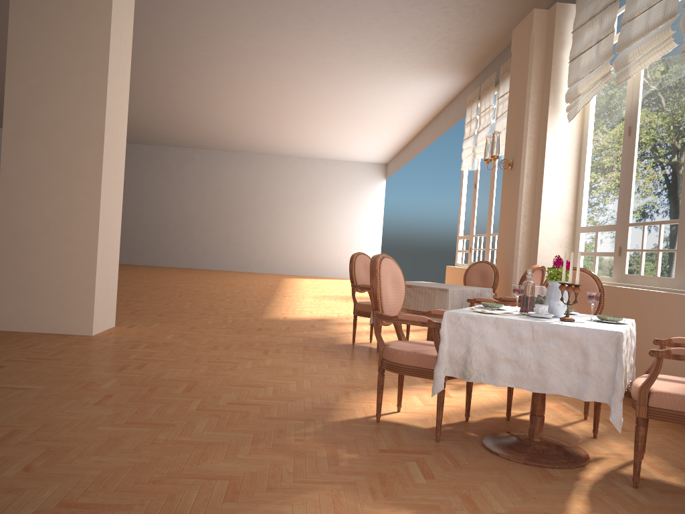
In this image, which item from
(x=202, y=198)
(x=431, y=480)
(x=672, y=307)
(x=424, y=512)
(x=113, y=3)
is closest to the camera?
(x=424, y=512)

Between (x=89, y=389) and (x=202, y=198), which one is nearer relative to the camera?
(x=89, y=389)

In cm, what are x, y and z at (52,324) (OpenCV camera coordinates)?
(-264, 55, 539)

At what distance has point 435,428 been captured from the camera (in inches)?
118

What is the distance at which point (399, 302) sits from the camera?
3.46 meters

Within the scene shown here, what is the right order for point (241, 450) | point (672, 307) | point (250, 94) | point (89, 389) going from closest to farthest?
point (241, 450) < point (89, 389) < point (672, 307) < point (250, 94)

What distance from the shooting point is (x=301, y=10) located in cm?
768

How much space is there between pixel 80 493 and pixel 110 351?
9.11ft

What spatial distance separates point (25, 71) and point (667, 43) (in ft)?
17.2

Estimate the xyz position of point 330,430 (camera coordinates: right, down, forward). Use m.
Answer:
(-0.06, 0.86, 3.07)

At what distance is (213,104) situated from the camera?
1330 cm

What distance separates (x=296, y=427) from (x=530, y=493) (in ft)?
3.97

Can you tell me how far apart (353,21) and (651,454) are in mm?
6602

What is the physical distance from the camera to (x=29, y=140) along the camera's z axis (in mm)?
5335

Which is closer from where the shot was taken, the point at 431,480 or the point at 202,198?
the point at 431,480

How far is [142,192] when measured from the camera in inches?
776

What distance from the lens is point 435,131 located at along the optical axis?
12841 millimetres

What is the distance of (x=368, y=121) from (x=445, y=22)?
6.20 m

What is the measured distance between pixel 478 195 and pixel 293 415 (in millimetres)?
6493

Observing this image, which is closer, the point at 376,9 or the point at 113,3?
the point at 113,3

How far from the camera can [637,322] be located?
4.34 meters

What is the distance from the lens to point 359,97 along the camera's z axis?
11796 mm

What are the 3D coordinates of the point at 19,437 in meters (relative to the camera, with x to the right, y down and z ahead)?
(-1.44, 0.77, 2.65)
